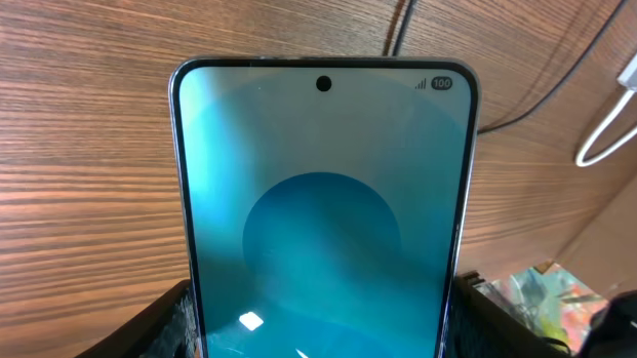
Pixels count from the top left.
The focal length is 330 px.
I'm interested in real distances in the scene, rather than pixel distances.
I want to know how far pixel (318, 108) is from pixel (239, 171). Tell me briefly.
Close to 2.4 cm.
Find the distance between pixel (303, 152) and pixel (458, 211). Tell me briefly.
About 4.2 cm, straight-line.
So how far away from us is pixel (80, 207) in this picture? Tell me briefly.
About 17.2 cm.
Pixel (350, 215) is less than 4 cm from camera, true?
no
